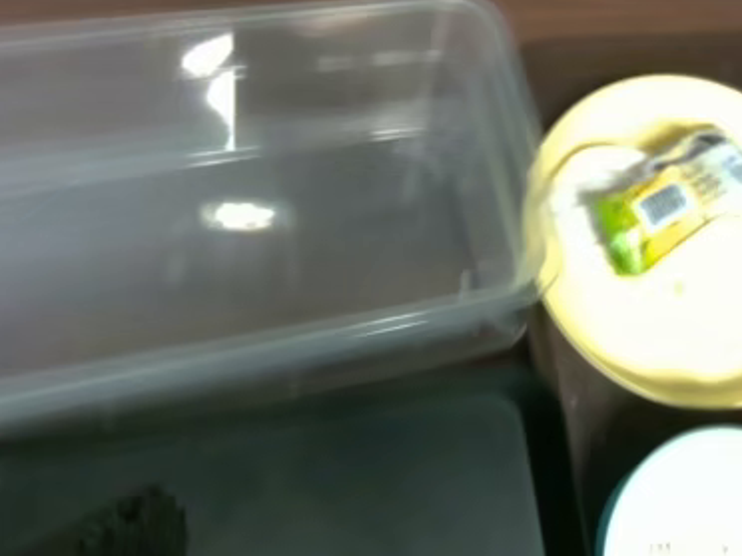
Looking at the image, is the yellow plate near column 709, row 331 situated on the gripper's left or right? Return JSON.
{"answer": "right"}

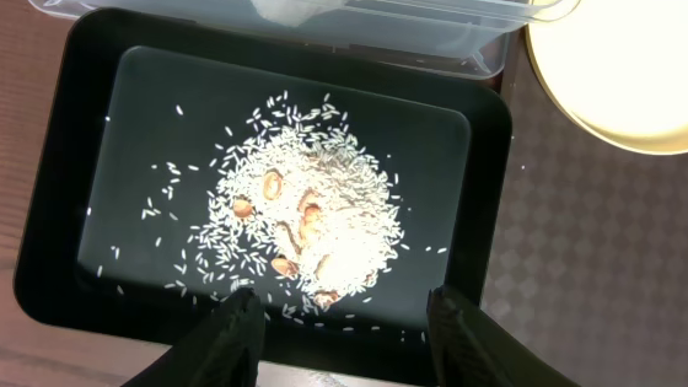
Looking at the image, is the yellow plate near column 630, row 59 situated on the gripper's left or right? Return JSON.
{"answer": "right"}

